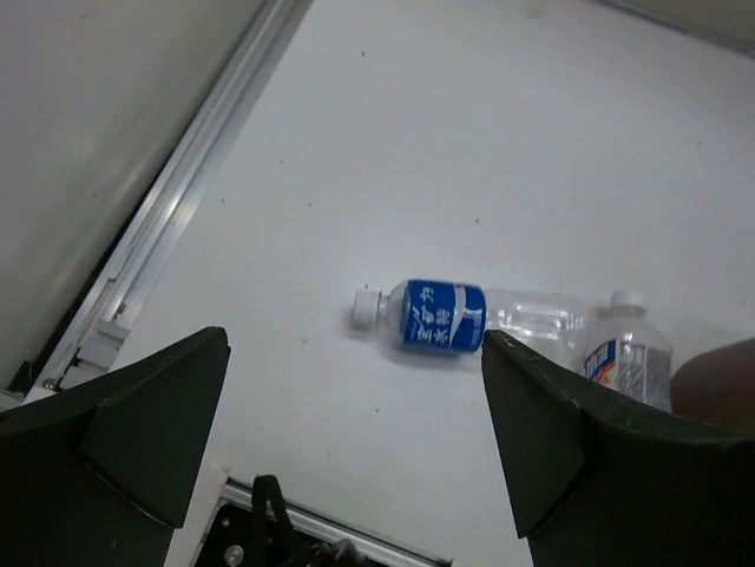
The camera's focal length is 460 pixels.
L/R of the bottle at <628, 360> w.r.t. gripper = Right.
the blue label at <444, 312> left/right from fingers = Right: 68 millimetres.
